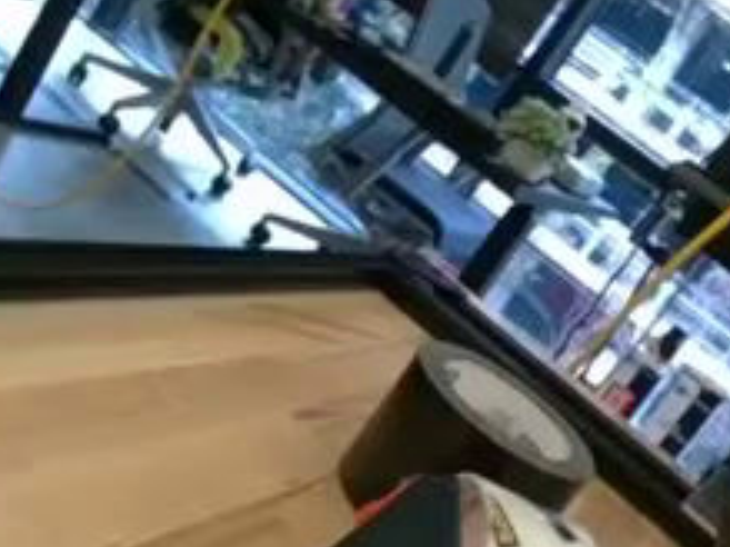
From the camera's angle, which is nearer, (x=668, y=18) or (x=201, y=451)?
(x=201, y=451)

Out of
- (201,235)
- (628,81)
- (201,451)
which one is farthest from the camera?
(628,81)

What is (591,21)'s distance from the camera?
152.79 inches

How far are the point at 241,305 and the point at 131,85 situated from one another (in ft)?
11.778

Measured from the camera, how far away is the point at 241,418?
21.25 inches

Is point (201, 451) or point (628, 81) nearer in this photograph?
point (201, 451)

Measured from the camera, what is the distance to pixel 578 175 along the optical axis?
2.466m

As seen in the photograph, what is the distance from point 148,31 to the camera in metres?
4.040

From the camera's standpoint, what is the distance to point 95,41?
4140 mm

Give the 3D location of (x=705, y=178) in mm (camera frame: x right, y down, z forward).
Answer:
(405, -113, 1258)

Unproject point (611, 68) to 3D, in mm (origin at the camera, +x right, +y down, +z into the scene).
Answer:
(889, -733, 3848)

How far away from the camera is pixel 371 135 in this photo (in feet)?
11.999

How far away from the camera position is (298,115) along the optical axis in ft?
12.693

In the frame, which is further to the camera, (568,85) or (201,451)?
(568,85)

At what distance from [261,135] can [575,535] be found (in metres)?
3.610

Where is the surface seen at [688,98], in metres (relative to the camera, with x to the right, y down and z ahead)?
(1.133, -0.611, 3.717)

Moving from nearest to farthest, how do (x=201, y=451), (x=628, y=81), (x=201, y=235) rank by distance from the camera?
(x=201, y=451) → (x=201, y=235) → (x=628, y=81)

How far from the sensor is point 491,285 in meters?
2.642

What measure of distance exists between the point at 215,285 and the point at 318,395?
3.84 inches

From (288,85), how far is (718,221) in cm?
282.4

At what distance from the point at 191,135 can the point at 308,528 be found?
148.79 inches

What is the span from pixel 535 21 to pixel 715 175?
104.07 inches

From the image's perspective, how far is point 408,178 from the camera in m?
3.604
